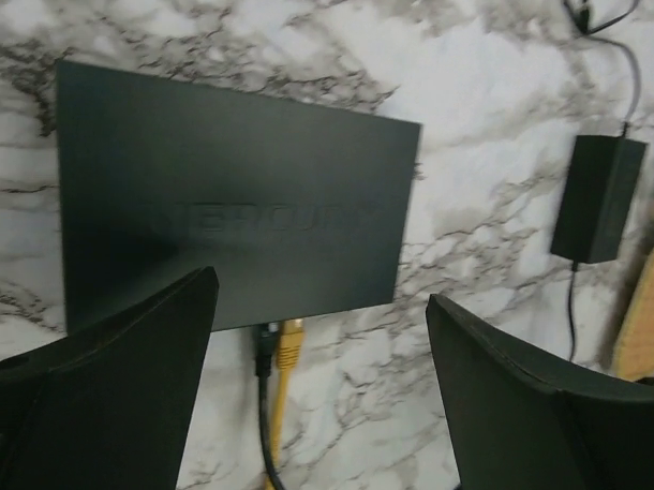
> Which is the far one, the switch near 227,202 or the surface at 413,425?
The surface at 413,425.
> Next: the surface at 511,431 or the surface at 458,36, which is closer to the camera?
The surface at 511,431.
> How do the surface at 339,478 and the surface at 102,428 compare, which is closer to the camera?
The surface at 102,428.
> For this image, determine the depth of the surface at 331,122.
0.185 metres.
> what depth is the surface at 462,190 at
0.284 metres.
